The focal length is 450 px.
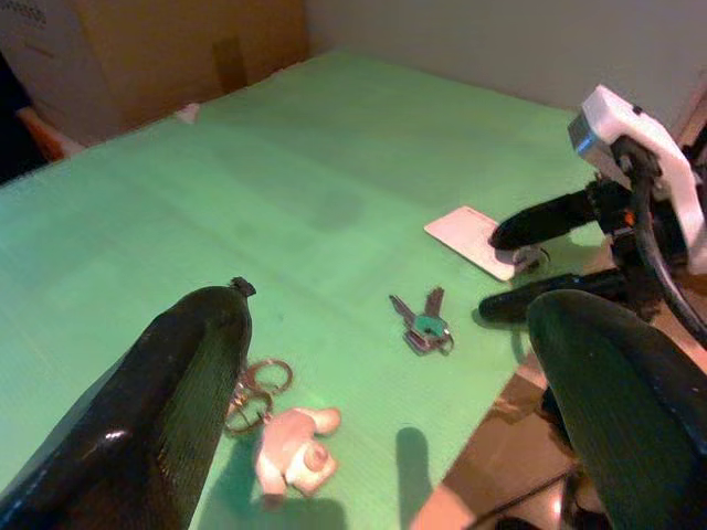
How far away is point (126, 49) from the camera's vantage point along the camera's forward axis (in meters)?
0.50

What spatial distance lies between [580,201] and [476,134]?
215 mm

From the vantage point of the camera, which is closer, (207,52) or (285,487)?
(285,487)

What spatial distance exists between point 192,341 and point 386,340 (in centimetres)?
22.4

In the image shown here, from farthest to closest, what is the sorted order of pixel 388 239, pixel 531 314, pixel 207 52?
pixel 207 52 → pixel 388 239 → pixel 531 314

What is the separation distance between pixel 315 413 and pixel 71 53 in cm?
51.5

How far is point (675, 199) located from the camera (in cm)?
22.5

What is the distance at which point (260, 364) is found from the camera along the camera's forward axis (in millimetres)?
272

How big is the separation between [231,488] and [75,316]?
0.17 metres

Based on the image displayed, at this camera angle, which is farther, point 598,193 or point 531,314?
point 598,193

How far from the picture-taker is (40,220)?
38.4cm

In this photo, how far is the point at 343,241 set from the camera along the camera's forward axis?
36.0cm

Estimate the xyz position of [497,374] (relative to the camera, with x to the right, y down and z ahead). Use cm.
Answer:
(8.4, 6.6, 27.0)

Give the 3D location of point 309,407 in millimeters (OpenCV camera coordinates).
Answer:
(-26, 78, 247)

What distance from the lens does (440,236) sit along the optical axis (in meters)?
0.36

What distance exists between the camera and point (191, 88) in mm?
578

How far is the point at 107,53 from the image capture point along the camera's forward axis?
1.591 ft
